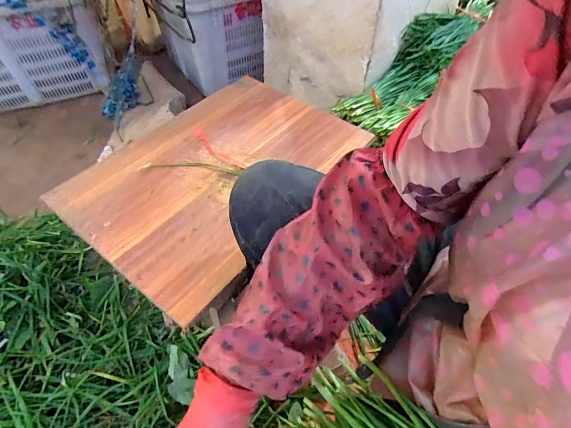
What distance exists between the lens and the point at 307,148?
2.332ft

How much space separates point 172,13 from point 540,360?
1.223m

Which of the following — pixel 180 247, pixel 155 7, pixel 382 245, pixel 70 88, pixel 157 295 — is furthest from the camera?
pixel 70 88

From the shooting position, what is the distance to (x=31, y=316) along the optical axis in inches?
27.31

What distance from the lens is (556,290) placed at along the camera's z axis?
0.194 meters

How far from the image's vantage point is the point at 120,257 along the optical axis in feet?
1.792

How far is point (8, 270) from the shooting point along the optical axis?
723 millimetres

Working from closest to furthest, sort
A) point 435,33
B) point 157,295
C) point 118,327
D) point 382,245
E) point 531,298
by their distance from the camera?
point 531,298 → point 382,245 → point 157,295 → point 118,327 → point 435,33

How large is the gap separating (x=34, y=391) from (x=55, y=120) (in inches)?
43.14

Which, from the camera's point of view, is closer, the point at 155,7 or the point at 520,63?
the point at 520,63

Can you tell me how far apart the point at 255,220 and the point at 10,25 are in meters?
1.220

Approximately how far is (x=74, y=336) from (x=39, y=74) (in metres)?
1.019

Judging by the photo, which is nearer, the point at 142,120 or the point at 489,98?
the point at 489,98

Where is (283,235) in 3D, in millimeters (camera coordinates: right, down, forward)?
(-2, 21, 334)

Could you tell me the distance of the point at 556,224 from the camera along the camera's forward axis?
0.191 meters

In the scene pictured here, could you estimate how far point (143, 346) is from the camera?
70.6cm

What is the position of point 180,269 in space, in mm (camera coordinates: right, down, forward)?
(-164, 87, 536)

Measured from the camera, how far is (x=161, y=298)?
49.8 cm

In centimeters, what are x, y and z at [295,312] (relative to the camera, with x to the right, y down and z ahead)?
(0.9, 8.8, 30.6)

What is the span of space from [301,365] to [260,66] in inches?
47.89

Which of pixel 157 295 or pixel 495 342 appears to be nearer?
pixel 495 342

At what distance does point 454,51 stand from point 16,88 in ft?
4.855

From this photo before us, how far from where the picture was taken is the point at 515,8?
195 mm
